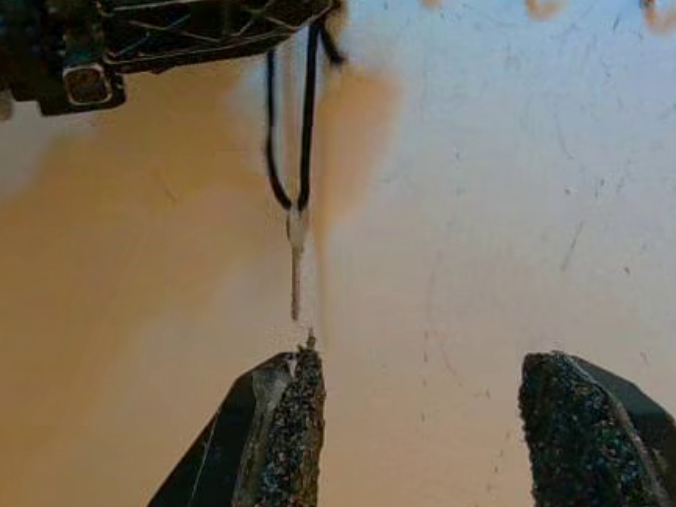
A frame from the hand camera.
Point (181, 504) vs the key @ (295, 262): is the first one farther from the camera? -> nope
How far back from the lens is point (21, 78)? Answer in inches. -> about 7.7 in
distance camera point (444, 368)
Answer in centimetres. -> about 27.7 cm
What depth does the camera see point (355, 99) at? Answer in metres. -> about 0.259 m
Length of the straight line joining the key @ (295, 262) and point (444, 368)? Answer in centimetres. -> about 8.1 cm
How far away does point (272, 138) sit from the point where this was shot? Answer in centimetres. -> about 27.4 cm
